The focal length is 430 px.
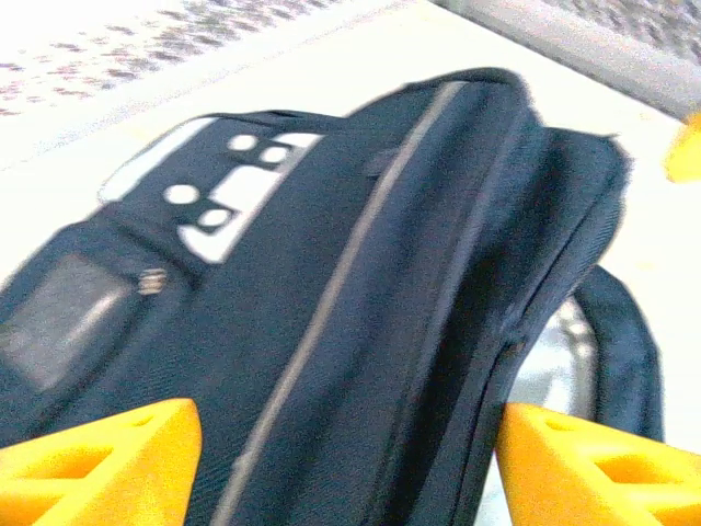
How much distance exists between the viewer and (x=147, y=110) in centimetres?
53.6

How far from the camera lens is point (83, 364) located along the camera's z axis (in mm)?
262

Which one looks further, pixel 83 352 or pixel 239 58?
pixel 239 58

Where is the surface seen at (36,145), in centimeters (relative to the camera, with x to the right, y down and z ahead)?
(-34.7, -13.7, 48.2)

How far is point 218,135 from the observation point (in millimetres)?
342

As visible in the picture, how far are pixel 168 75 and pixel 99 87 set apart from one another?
0.084 m

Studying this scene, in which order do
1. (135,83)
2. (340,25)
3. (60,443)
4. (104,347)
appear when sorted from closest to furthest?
(60,443) → (104,347) → (135,83) → (340,25)

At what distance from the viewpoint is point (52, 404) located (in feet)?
0.816

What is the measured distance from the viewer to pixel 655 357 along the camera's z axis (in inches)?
8.98

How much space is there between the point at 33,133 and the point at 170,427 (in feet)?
1.746

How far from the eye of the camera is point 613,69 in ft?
2.103

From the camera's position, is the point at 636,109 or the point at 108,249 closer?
the point at 108,249

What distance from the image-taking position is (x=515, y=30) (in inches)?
28.60

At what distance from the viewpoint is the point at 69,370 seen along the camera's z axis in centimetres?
26.0

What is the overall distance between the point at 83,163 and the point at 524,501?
1.751ft

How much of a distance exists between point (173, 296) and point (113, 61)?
0.364 metres

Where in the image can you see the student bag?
[362,285]

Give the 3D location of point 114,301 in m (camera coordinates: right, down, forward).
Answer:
(-0.151, 0.023, 0.283)
